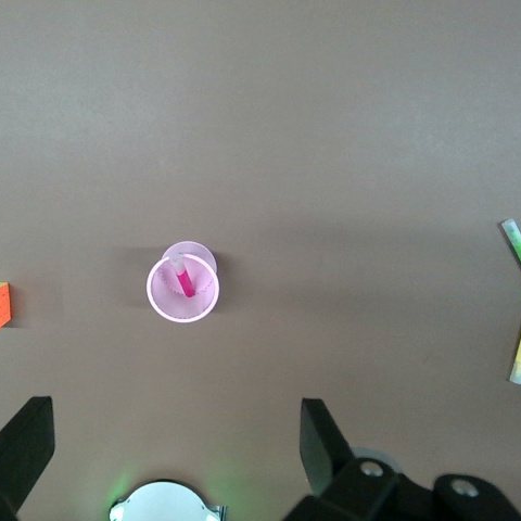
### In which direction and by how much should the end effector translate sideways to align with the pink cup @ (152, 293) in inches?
Left: 2.2 inches.

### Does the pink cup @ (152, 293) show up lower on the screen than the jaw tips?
No.

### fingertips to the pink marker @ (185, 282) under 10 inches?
No.

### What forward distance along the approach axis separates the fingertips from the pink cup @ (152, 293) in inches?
14.8 inches.

